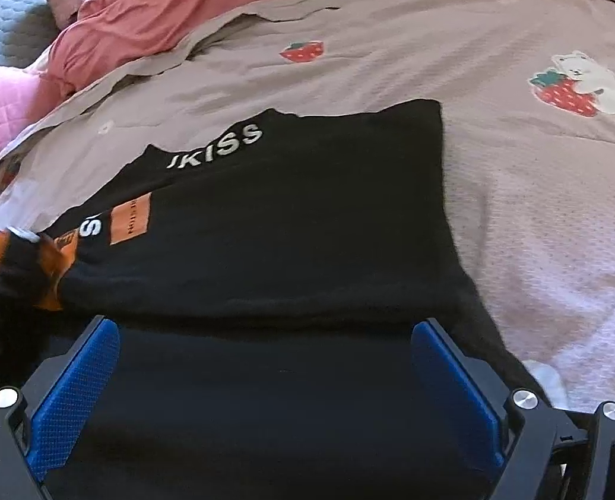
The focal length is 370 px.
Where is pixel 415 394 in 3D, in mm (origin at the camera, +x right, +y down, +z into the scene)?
(50, 65, 151)

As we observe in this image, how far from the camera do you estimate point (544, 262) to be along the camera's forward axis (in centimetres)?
16.8

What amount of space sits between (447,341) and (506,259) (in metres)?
0.108

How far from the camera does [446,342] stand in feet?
0.320

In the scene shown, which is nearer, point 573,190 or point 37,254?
point 573,190

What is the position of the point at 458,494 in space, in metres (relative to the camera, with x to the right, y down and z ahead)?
(0.063, 0.098, 0.113)

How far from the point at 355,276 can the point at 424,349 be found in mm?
93

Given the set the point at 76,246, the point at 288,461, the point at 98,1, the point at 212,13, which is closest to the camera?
the point at 288,461

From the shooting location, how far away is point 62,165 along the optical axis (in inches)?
17.28

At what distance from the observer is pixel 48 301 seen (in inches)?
9.56

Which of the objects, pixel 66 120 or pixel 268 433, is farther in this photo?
pixel 66 120

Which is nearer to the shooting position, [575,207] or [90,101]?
[575,207]

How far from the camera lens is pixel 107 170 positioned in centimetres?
38.4

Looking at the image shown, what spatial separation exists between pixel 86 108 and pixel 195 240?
44.9 cm

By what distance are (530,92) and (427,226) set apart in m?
0.168

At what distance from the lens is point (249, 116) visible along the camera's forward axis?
1.120ft

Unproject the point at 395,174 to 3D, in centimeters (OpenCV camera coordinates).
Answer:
(5.6, -4.6, 22.3)

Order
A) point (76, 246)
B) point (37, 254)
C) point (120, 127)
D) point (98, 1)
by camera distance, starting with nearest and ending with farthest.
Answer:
point (37, 254), point (76, 246), point (120, 127), point (98, 1)

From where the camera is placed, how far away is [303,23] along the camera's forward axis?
16.87 inches

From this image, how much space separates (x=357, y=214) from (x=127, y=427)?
7.17 inches

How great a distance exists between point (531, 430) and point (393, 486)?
85 millimetres

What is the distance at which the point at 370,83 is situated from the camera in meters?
0.310

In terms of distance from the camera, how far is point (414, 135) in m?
0.231
